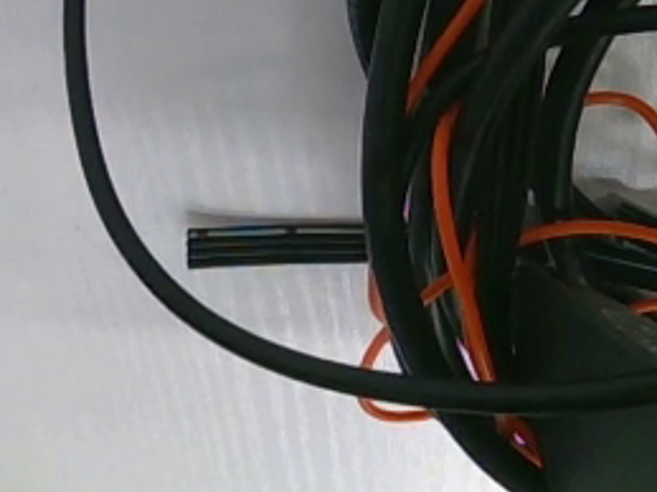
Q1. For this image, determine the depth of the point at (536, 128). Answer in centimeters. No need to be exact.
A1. 14 centimeters

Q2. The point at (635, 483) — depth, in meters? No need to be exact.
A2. 0.11 meters

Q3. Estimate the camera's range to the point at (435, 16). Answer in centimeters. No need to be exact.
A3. 13 centimeters

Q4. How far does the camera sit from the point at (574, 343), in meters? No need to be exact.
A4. 0.13 meters

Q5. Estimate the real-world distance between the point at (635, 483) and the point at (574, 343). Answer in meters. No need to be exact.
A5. 0.02 meters

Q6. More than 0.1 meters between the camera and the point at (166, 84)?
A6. Yes

